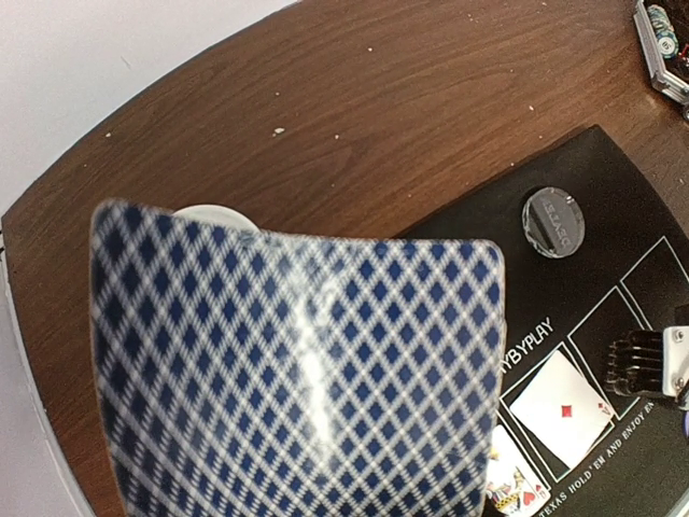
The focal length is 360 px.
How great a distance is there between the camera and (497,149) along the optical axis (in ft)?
0.992

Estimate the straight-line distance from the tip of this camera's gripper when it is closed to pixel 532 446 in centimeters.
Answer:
21.6

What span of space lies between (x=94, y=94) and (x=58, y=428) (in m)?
0.362

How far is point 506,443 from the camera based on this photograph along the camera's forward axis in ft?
0.779

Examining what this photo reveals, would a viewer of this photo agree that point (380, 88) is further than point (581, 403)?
Yes

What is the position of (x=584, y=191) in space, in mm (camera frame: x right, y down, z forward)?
(211, -71, 283)

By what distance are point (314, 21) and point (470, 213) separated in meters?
0.291

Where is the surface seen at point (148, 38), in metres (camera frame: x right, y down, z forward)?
(-0.229, -0.254, 0.300)

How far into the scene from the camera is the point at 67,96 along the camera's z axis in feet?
0.939

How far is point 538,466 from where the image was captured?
23.2cm

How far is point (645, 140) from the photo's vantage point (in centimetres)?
30.5

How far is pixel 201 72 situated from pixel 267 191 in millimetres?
186

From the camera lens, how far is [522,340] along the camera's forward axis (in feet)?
0.842

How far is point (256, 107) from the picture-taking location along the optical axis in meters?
0.323

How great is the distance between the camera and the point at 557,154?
29.1 centimetres

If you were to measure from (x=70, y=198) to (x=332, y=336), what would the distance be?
414 millimetres

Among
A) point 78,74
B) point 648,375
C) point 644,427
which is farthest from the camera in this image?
point 78,74

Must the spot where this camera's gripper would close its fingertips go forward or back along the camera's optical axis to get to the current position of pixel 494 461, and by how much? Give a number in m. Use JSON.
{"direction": "forward", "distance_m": 0.141}

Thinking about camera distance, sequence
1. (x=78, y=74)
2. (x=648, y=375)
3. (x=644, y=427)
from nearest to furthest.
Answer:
1. (x=648, y=375)
2. (x=644, y=427)
3. (x=78, y=74)

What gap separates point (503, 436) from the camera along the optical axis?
0.239 metres

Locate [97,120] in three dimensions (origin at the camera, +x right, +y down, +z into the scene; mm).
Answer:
(-308, -177, 333)

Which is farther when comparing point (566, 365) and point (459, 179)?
point (459, 179)

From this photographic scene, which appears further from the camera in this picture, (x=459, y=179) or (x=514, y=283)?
(x=459, y=179)

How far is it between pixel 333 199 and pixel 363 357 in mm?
254

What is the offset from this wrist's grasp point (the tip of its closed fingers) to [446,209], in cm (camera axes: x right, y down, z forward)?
(7.3, -10.0, 19.1)

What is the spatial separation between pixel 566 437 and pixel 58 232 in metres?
0.527

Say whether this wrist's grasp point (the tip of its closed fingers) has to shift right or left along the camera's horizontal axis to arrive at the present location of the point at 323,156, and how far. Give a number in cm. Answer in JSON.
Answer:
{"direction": "left", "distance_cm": 2.8}
